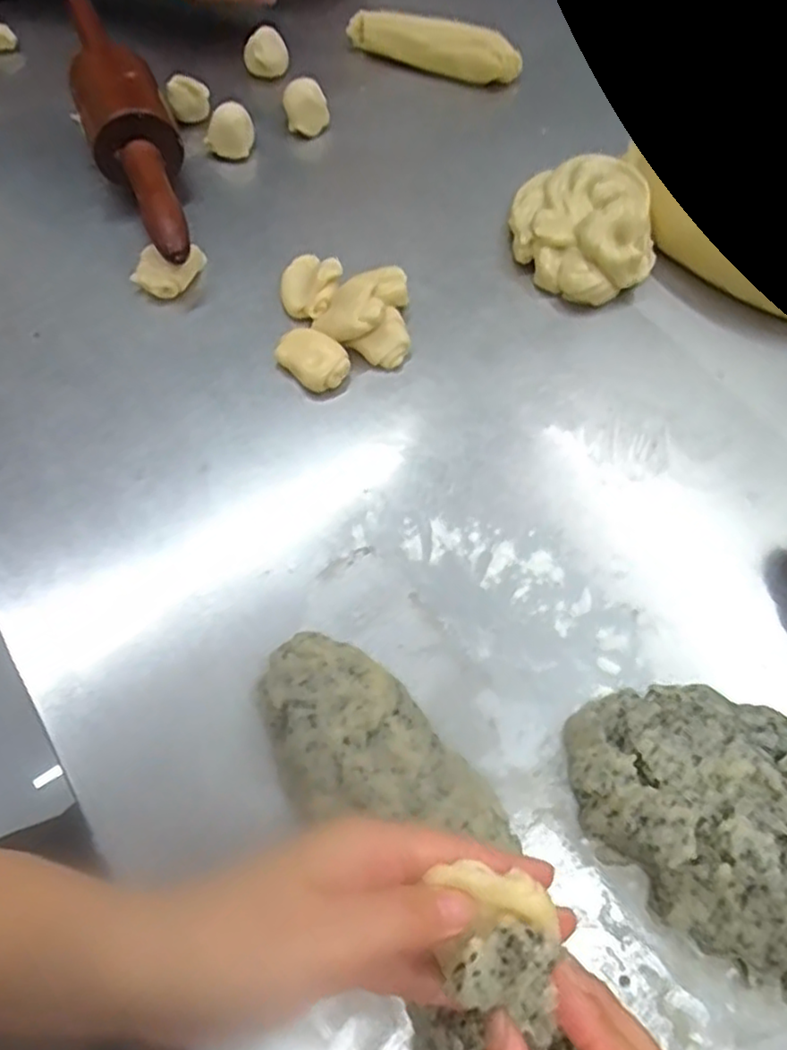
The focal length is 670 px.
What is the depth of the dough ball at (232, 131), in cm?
51.8
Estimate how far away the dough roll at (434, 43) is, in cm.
58.6
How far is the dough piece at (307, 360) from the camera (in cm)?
42.4
